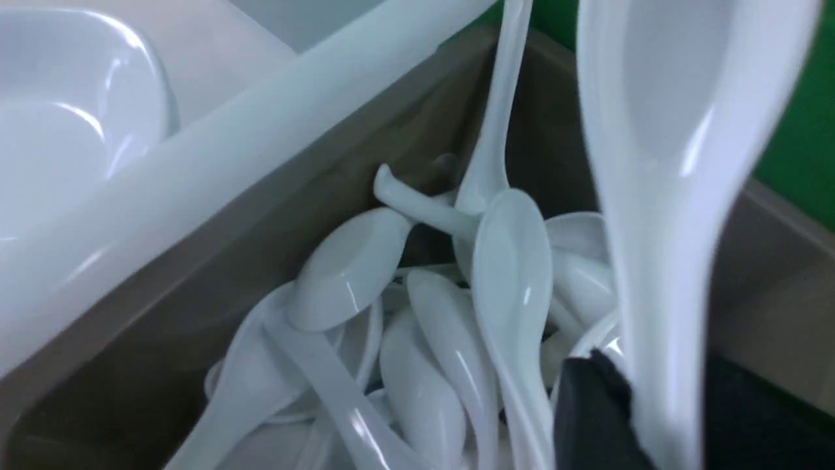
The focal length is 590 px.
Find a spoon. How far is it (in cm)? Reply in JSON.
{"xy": [441, 304], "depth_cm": 24.8}
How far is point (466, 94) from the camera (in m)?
0.315
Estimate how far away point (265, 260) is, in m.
0.252
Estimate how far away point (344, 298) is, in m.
0.253
